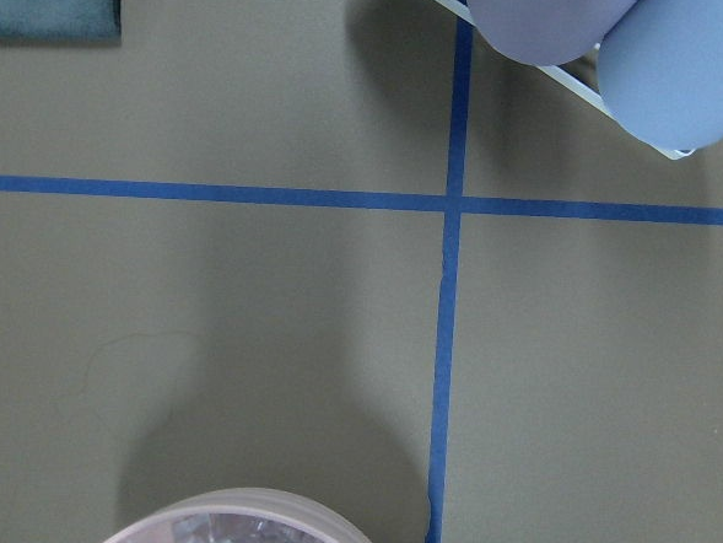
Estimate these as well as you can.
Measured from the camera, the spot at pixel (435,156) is 0.347 metres away.
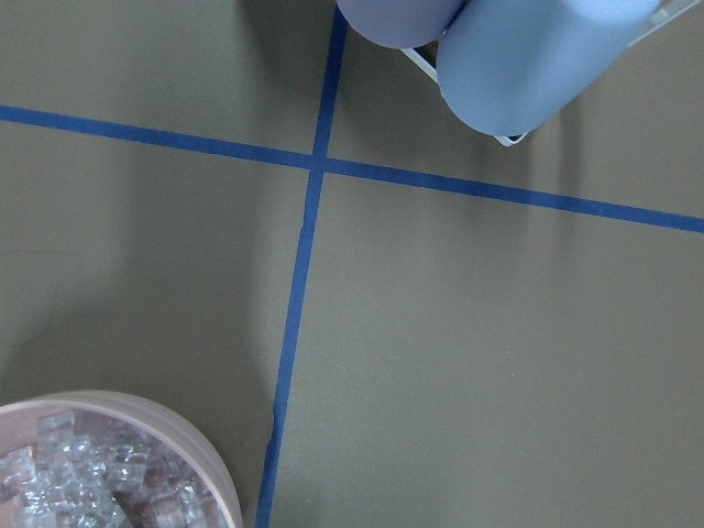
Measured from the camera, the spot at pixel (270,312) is 0.364 metres away.
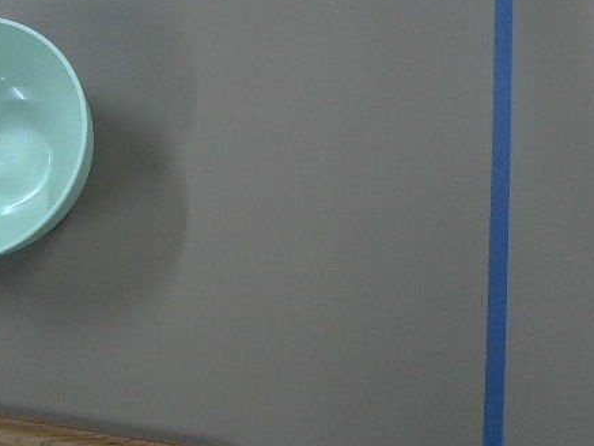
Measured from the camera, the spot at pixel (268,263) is 0.364 metres away.
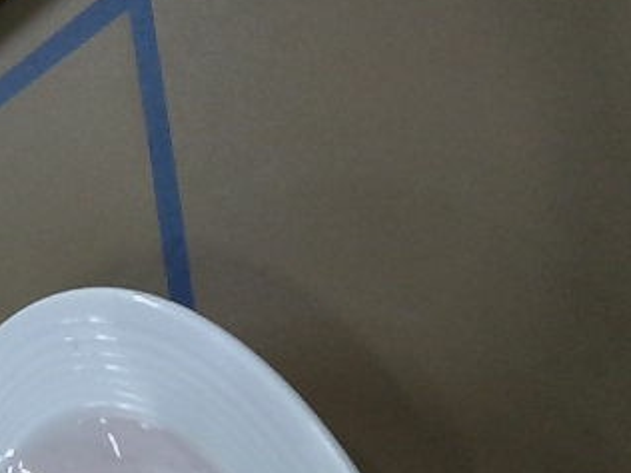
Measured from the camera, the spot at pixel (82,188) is 0.286 metres away.
